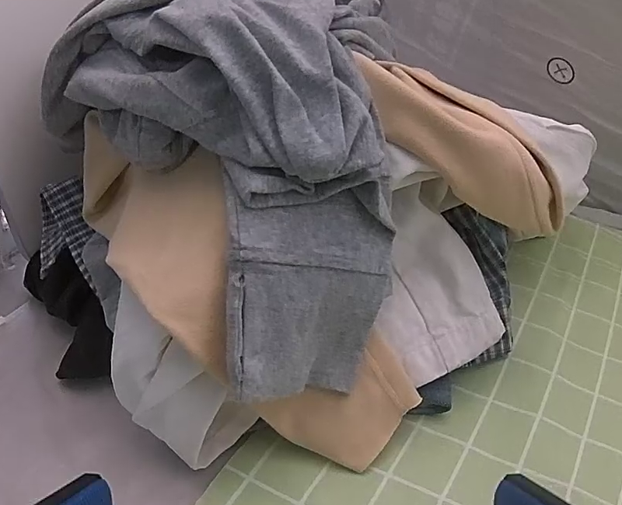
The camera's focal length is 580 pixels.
### Okay, how far behind the grey garment seen at (242, 87) does the grey sheet seen at (614, 9) sit?
About 169 mm further away.

### Okay, how far behind pixel (224, 134) does pixel (473, 259) sit?
About 85 mm further away.

